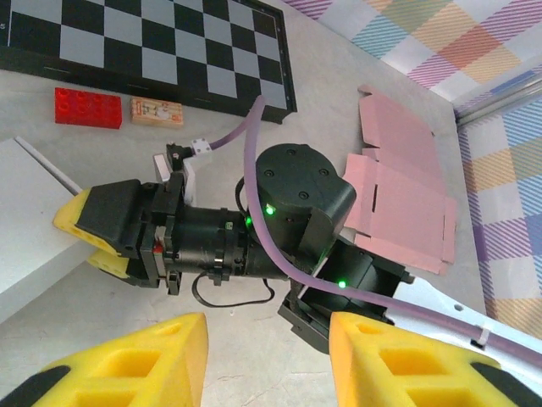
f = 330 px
Based on the photo, is the small tan block near (157,111) narrow enough to grip with fingers that open to 1.3 centimeters?
=> No.
Direction check: does moving the small tan block near (157,111) to the box near (34,229) mean going left or right in the image?
=> Left.
Is the box near (34,229) at a smaller or larger distance from the camera than the small tan block near (157,111)? Say closer or farther.
=> Closer.
From what you can see on screen, is the red brick near (87,108) up or down from the box near (34,229)?
=> Up.
With respect to the small tan block near (157,111), does the box near (34,229) appear down or up in the frame?
=> Down.
